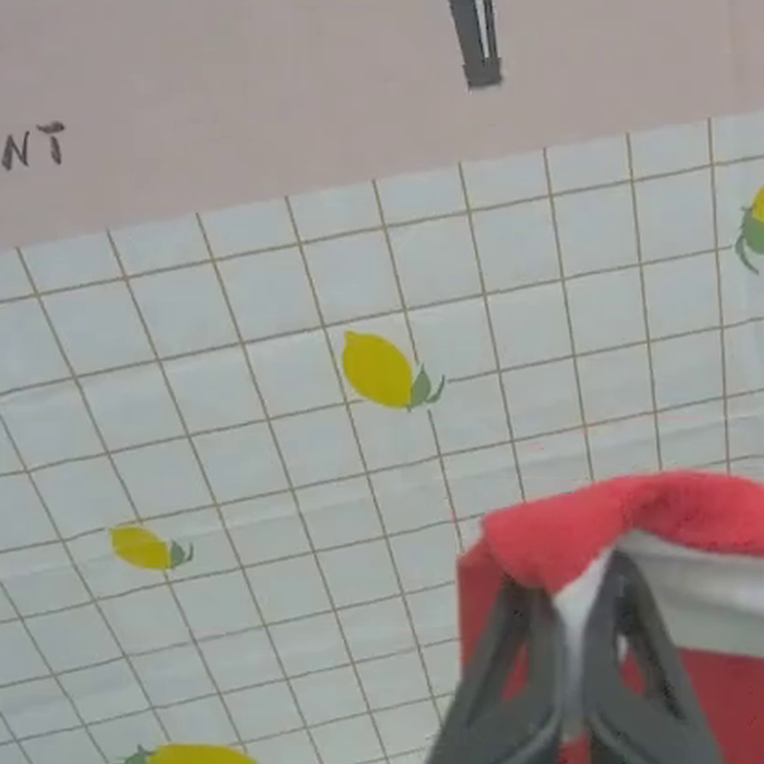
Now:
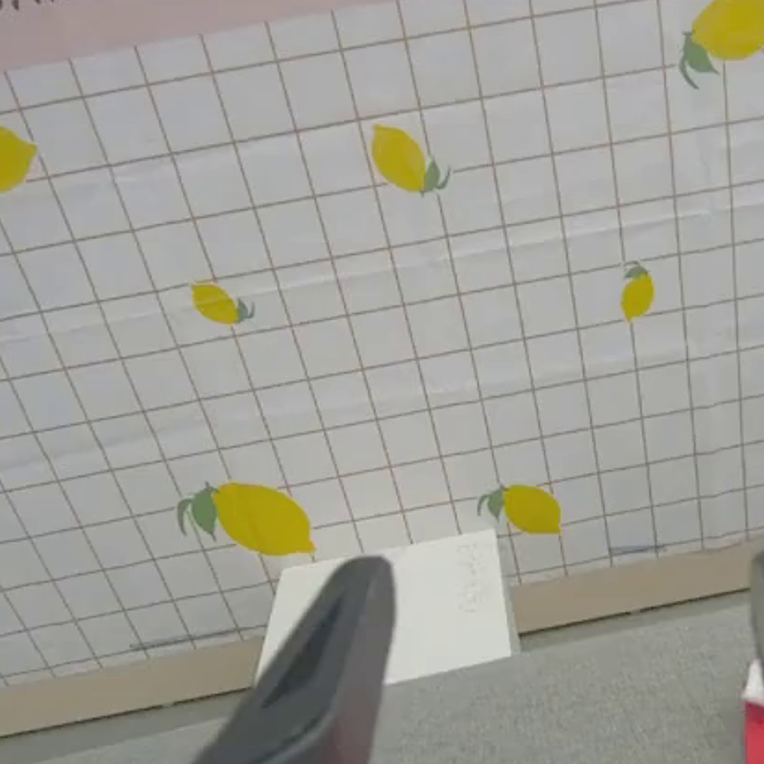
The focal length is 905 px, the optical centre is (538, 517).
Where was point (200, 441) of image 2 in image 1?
[129, 701]
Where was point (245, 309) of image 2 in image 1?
[181, 553]
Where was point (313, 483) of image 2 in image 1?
[274, 737]
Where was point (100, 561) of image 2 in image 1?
out of view
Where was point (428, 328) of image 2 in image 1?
[416, 559]
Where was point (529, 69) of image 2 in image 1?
[547, 258]
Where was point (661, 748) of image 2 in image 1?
out of view
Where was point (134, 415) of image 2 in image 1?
[43, 678]
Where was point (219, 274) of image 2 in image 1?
[145, 515]
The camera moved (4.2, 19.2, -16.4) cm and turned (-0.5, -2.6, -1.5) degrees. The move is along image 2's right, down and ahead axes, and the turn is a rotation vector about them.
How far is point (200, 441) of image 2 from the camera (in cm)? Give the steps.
In image 1: (129, 701)
Lens distortion: small
Corrected for the turn = (129, 701) rotated by (0.5, 2.6, 1.5) degrees = (174, 679)
Shift in y = 679 - 441 = 238 px
Pixels from centre = 679 - 517 = 162 px
Depth = (focal length · move down - pixels from centre · move ahead) / shift = (905 · 19.2 - 162 · (-16.4)) / 238 = (17376 - (-2656.8)) / 238 = 20032.8 / 238 = 84.2 cm
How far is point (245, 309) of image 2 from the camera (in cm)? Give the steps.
In image 1: (181, 553)
Lens distortion: small
Corrected for the turn = (181, 553) rotated by (0.5, 2.6, 1.5) degrees = (227, 536)
Shift in y = 536 - 309 = 227 px
Pixels from centre = 536 - 517 = 19 px
Depth = (focal length · move down - pixels from centre · move ahead) / shift = (905 · 19.2 - 19 · (-16.4)) / 227 = (17376 - (-311.6)) / 227 = 17687.6 / 227 = 77.9 cm
